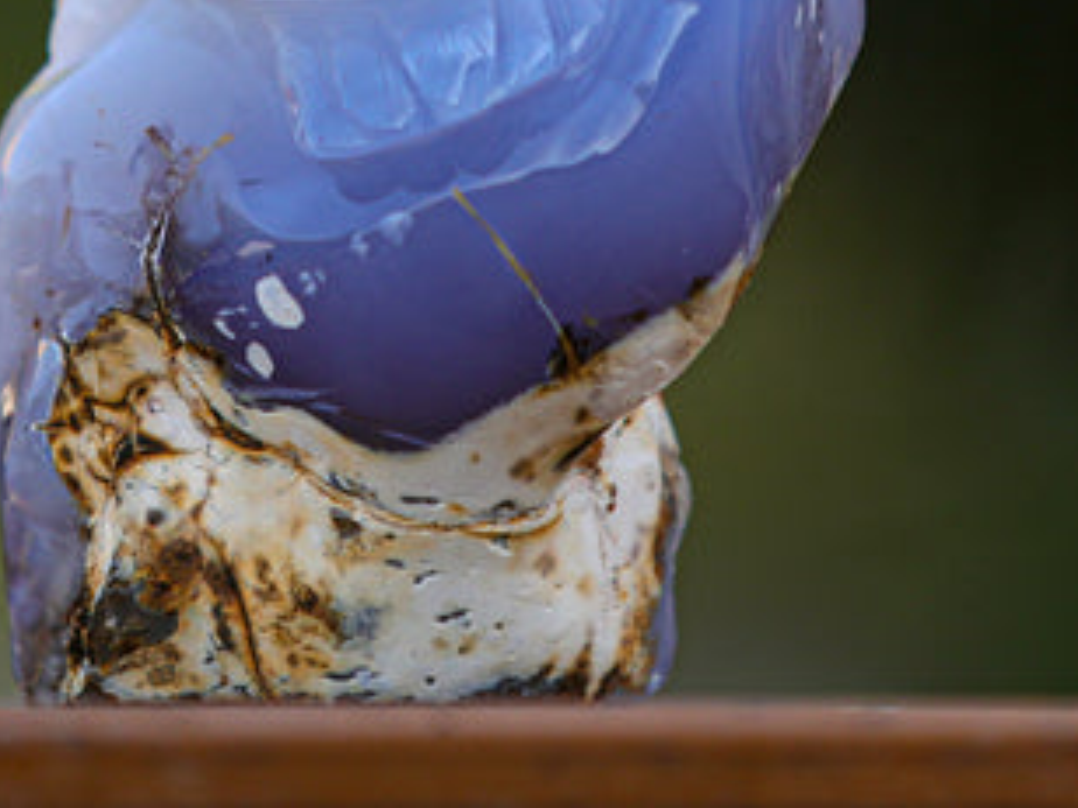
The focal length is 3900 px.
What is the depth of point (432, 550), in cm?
17.4
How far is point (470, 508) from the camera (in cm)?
17.1
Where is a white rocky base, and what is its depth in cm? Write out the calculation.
Position in the image: (355, 536)
Opposite edges: (89, 522), (670, 564)
Span in pixels = sqrt((670 - 89)^2 + (564 - 522)^2) = 583 px
Actual span: about 2.6 cm
Depth = focal length * actual span / span in pixels = 3900 * 2.6 / 583 = 17.4 cm
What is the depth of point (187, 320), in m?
0.169
